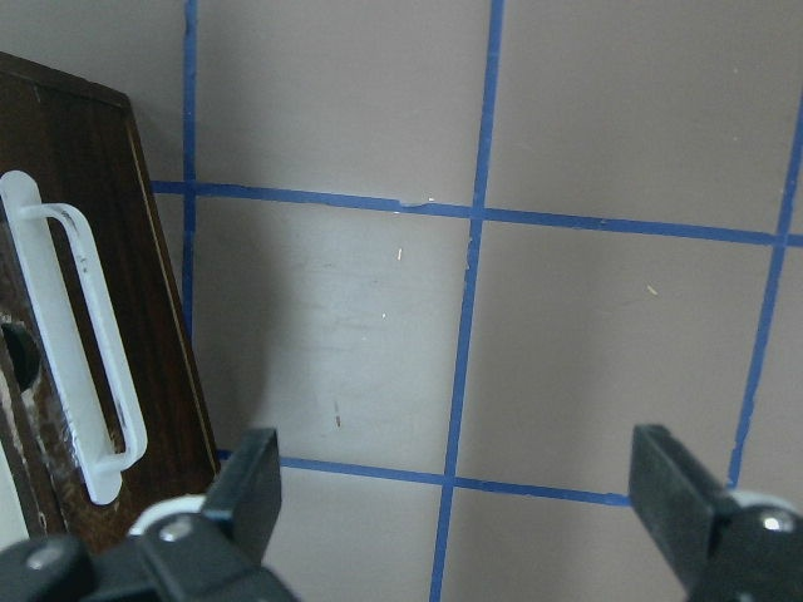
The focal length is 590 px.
Input: In the tool frame, what is the left/right and up/down move toward the white handle at column 26, row 213? I need it in centimetres.
Output: Left: 22.8 centimetres; up: 5.0 centimetres
